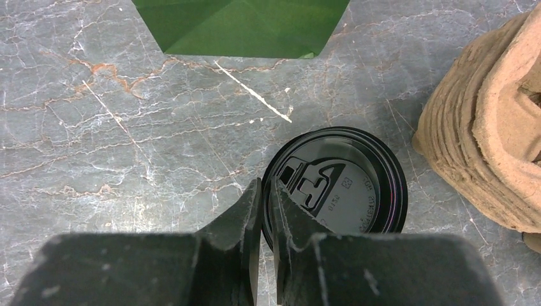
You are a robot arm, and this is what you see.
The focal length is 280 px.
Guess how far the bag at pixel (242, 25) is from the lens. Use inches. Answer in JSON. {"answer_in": 6.4}
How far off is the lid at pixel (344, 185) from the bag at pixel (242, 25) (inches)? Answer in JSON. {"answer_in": 4.6}
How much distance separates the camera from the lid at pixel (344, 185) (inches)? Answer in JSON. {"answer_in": 6.9}
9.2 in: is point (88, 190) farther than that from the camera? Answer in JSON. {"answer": false}
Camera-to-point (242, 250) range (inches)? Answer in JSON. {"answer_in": 2.8}
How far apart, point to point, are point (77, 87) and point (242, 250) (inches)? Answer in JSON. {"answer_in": 7.1}
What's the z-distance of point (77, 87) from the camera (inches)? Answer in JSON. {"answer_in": 7.2}
